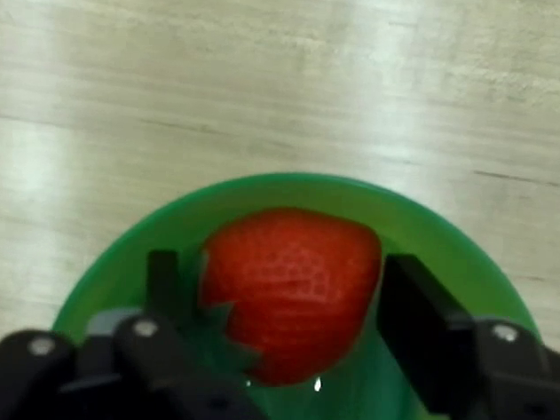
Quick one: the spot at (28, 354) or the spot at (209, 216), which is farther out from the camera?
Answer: The spot at (209, 216) is farther.
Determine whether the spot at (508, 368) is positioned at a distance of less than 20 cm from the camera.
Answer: Yep
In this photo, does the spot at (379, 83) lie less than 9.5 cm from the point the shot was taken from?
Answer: Nope
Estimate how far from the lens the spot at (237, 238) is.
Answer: About 16.4 cm from the camera.
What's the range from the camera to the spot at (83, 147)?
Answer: The spot at (83, 147) sits about 18.8 cm away.
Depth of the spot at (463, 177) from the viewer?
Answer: Looks like 20.6 cm.
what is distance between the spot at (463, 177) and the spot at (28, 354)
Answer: Straight line: 14.4 cm.
